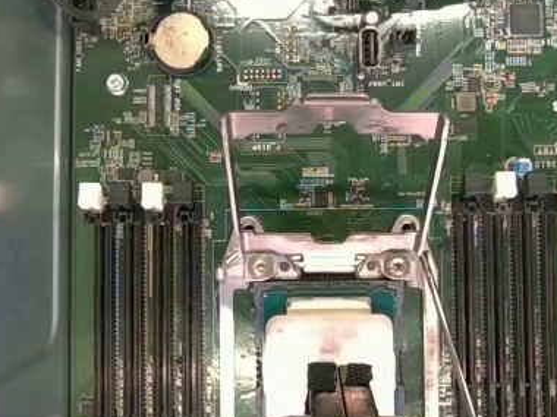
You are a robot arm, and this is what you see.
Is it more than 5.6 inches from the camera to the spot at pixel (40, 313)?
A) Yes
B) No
A) Yes

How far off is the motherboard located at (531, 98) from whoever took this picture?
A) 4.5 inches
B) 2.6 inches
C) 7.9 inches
C) 7.9 inches

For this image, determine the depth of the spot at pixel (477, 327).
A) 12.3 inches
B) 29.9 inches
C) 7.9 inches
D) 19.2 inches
C) 7.9 inches

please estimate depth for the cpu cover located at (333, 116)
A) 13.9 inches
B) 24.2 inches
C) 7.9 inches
C) 7.9 inches

